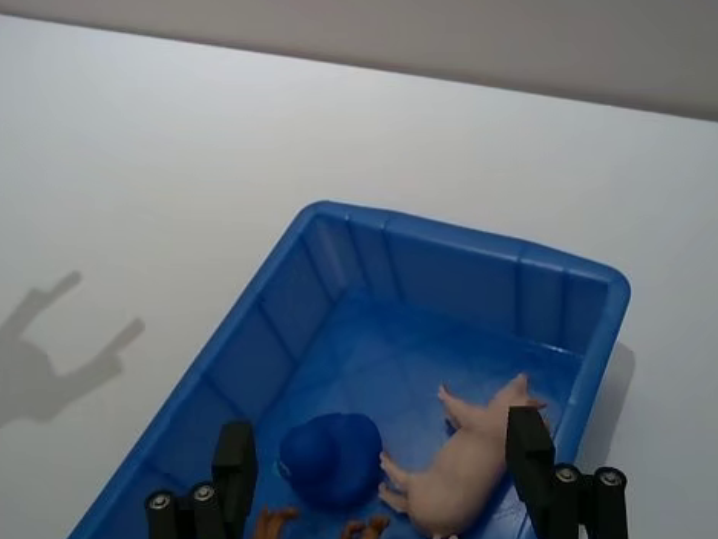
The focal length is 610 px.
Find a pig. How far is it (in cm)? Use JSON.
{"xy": [443, 498], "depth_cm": 26.9}
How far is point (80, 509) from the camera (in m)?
0.34
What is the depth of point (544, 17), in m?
0.43
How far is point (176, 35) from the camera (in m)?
0.64
